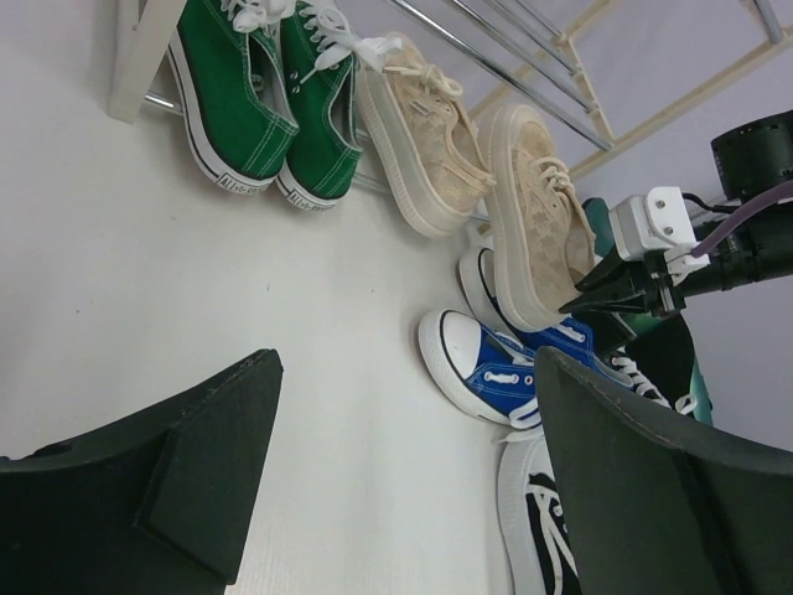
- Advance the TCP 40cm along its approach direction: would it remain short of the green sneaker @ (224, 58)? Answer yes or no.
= no
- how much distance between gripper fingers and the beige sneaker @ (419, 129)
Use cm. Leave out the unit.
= 37.1
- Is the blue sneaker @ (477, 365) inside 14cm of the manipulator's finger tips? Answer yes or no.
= no
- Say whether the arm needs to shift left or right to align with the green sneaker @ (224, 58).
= left
